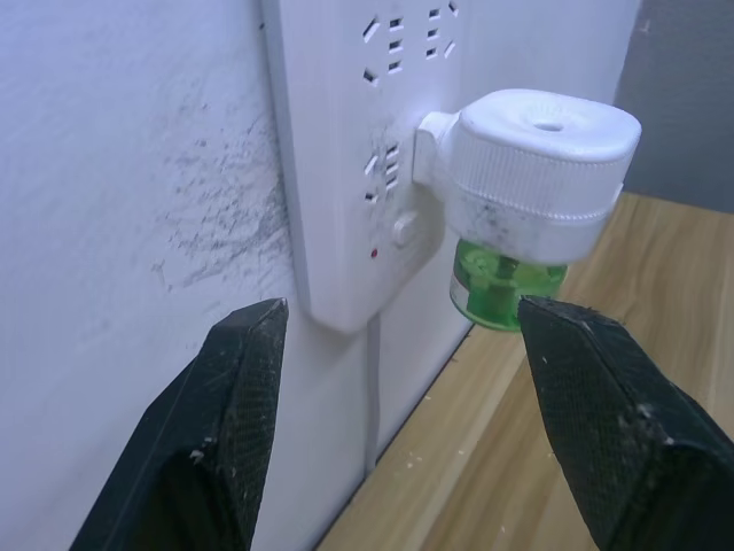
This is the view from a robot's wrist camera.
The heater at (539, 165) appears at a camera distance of 12.1 centimeters.
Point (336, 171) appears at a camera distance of 13.8 centimeters.
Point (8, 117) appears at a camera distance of 8.7 centimeters.
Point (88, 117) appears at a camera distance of 9.8 centimeters.
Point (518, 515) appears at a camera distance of 28.5 centimeters.
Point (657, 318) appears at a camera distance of 39.9 centimeters.
